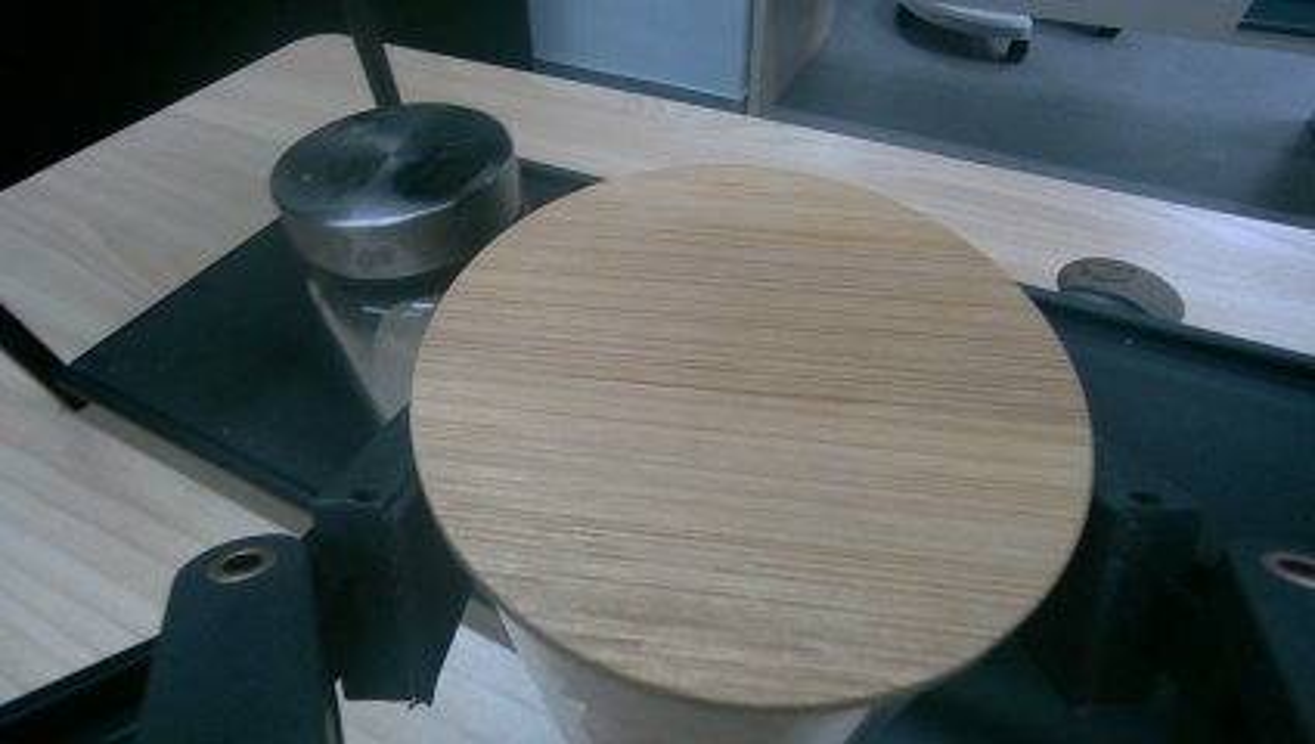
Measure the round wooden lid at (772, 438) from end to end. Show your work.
True span ≈ 6.6 cm
Opposite edges: (417, 438), (1087, 438)
Span in the image = 1087 − 417 = 670 px
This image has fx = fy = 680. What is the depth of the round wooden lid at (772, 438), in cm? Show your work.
Depth = focal length × true span / span in the image = 680 × 6.6 / 670 = 6.7 cm
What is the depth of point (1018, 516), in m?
0.061
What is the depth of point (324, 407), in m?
0.229
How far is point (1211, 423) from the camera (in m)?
0.216
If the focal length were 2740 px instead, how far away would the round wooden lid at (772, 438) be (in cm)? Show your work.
Depth = focal length × true span / span in the image = 2740 × 6.6 / 670 = 27.0 cm
